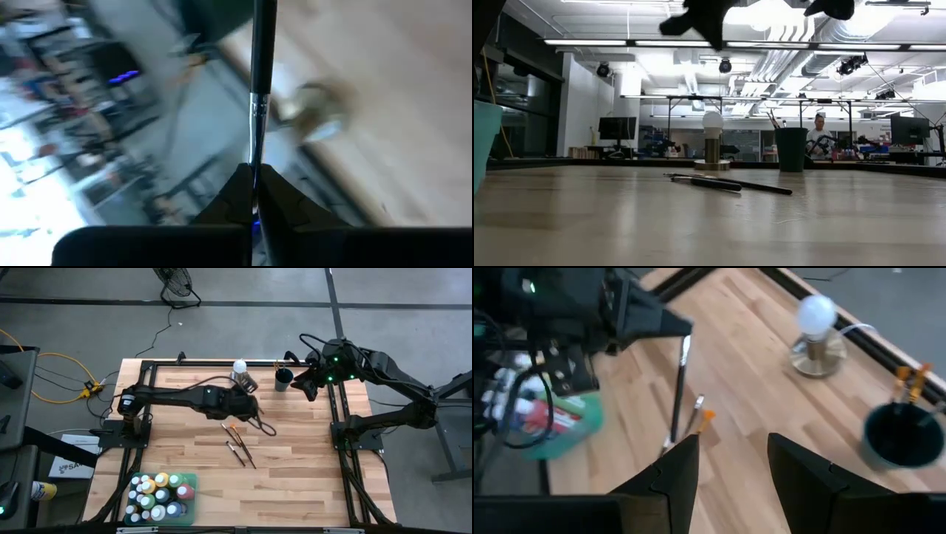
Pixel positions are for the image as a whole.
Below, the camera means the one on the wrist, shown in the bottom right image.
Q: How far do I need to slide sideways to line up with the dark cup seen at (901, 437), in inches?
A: Maybe 9.2 inches right.
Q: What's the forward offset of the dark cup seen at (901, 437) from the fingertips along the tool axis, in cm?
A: I'd say 17.7 centimetres.
